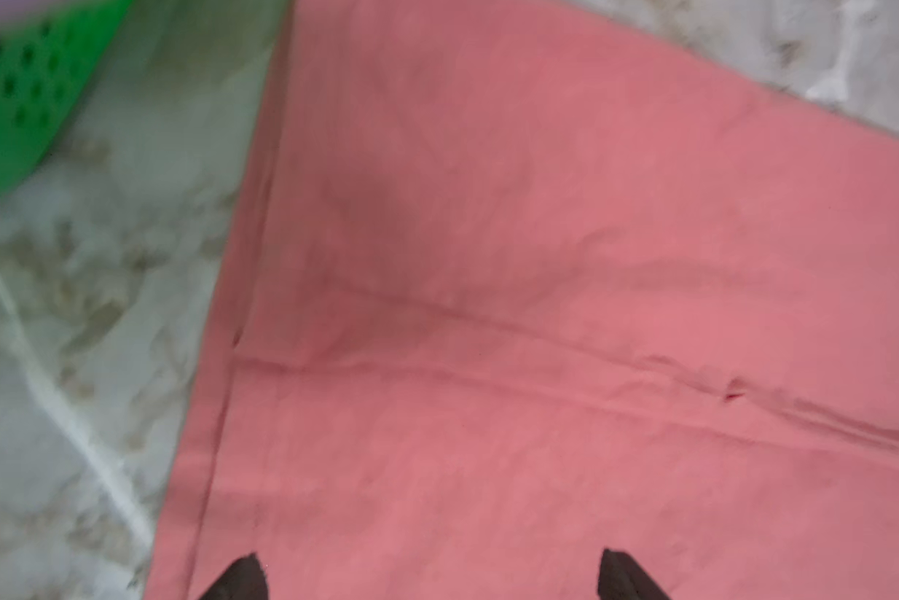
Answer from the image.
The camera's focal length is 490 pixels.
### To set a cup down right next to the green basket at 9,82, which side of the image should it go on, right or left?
Left

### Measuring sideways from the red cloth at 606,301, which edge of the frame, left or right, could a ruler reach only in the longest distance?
Left

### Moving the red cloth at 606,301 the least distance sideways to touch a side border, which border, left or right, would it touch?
Right

